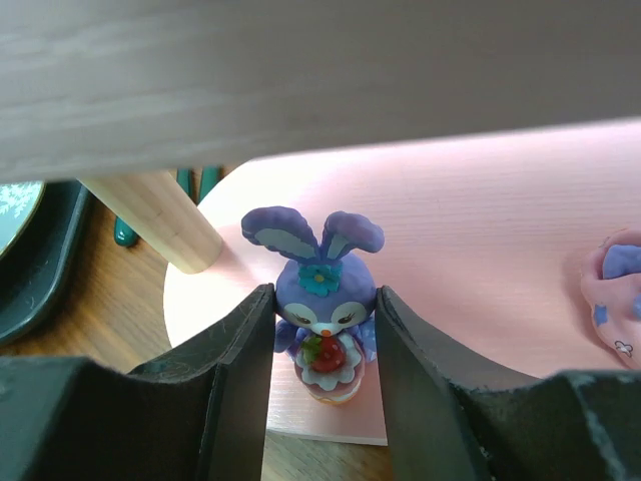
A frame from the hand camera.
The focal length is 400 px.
measured distance the point at (58, 339) to the point at (619, 190) (metres)	0.326
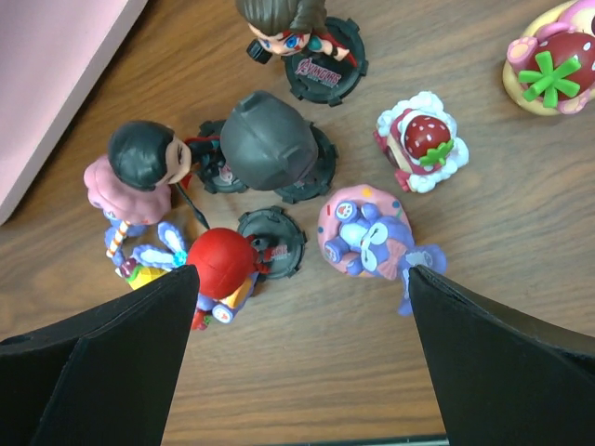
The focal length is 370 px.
measured distance the point at (480, 326) to the point at (492, 175) (metres)	0.166
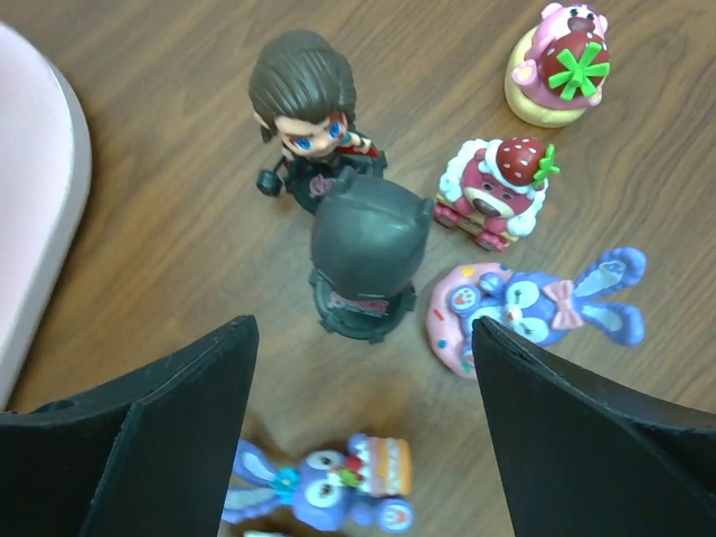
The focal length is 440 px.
measured distance the point at (276, 49) to the point at (336, 266) (metres)	0.087
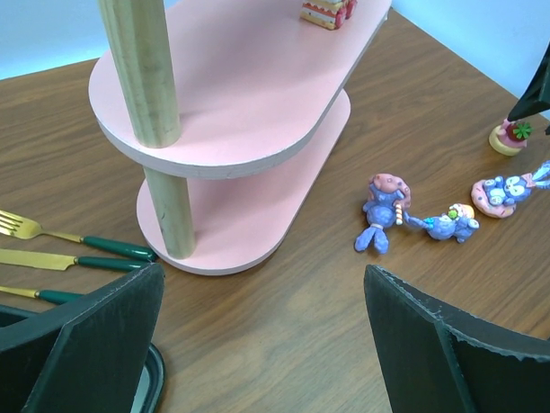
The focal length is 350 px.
measured distance the point at (418, 303) to the point at (227, 263) (metres)	0.286
